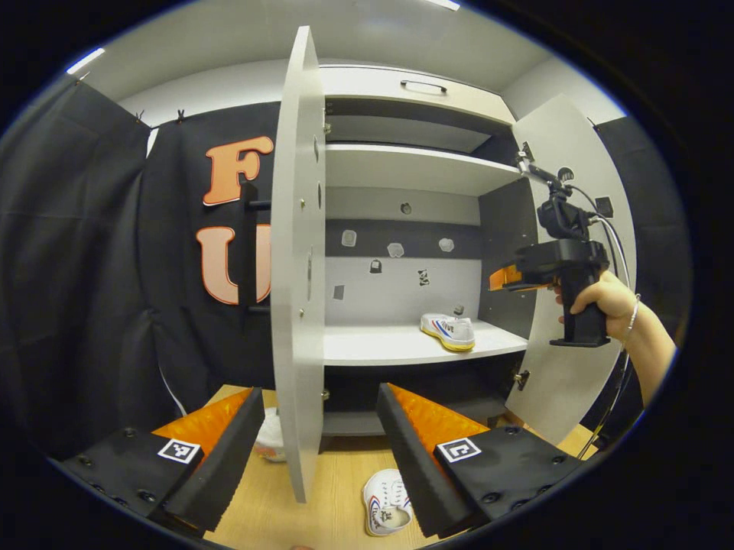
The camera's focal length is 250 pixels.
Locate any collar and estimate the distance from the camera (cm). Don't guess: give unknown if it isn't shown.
unknown
